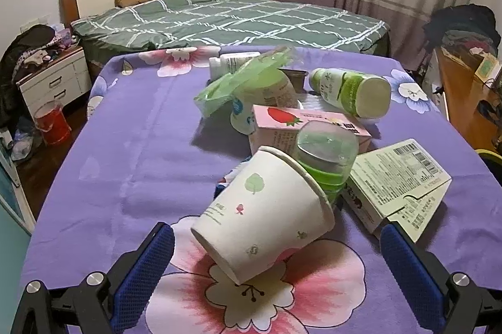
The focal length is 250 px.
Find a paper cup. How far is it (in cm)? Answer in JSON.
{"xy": [274, 209], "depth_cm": 16.5}
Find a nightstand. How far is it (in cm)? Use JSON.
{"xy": [62, 82], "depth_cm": 131.0}
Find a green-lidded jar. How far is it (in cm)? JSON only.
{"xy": [361, 94], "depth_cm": 26.0}
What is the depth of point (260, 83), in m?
0.271
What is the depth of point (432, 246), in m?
0.202
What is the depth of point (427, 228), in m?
0.218
